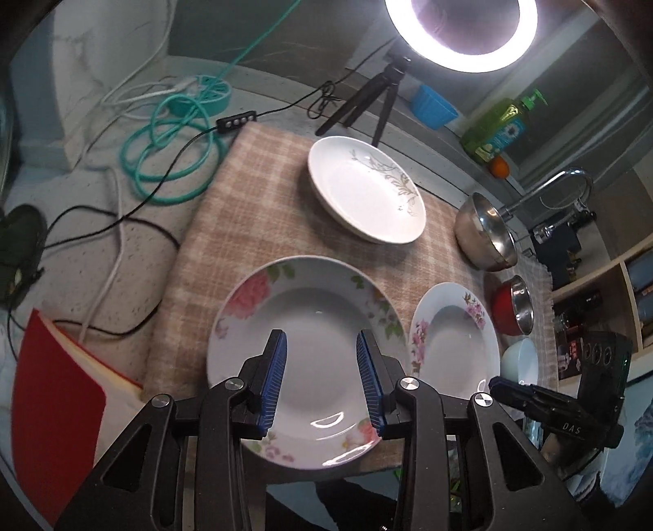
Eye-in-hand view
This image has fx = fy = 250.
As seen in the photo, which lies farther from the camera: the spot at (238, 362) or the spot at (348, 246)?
The spot at (348, 246)
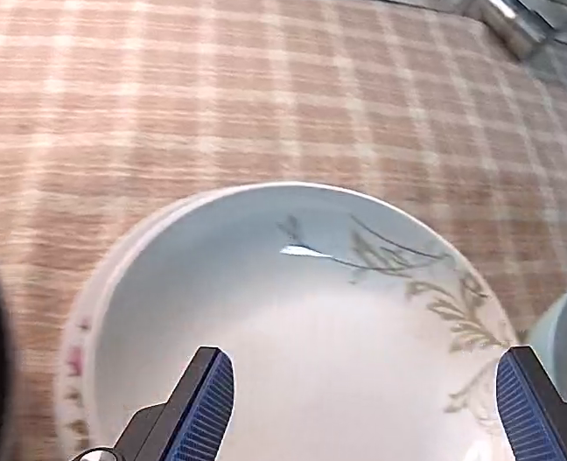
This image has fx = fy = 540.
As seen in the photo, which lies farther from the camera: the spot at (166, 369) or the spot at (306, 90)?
The spot at (306, 90)
